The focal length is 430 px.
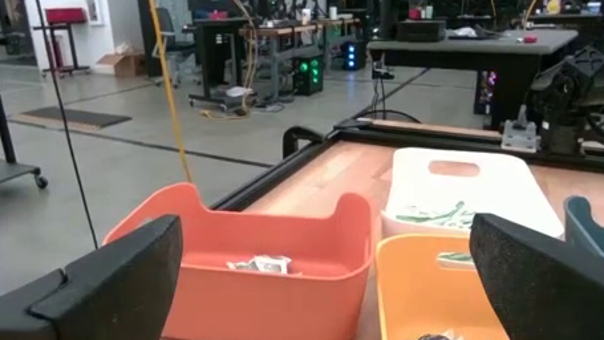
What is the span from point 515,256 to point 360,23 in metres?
4.74

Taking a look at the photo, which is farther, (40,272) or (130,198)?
(130,198)

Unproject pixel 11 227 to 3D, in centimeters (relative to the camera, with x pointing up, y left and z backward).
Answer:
(-27.1, 136.6, -196.0)

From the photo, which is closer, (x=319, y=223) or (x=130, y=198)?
(x=319, y=223)

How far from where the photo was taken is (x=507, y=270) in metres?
0.09

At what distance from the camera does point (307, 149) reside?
2.380ft

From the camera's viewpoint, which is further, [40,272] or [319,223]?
[40,272]

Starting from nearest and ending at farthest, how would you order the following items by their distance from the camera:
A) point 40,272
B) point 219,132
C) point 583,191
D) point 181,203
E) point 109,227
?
point 181,203
point 583,191
point 40,272
point 109,227
point 219,132

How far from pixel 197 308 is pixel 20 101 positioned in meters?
4.65

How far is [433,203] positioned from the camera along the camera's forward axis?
0.46m

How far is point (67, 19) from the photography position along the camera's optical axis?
4606mm

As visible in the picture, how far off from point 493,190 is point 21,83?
5.44m

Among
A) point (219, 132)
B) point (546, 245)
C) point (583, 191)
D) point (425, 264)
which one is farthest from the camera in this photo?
point (219, 132)

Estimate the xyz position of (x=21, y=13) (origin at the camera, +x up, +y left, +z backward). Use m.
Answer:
(1.657, 2.980, -4.347)

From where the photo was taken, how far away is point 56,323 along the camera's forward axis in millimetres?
59

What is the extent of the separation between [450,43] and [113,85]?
417.3cm

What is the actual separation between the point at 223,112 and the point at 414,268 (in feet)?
11.26

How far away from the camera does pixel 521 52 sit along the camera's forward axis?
0.97 metres

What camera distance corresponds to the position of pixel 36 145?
9.881 ft

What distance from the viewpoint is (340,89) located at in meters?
4.24

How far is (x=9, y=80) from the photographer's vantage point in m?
4.70

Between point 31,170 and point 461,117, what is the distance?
9.556ft

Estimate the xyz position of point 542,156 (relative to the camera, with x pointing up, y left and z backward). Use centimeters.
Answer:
(2.3, -38.3, -69.8)
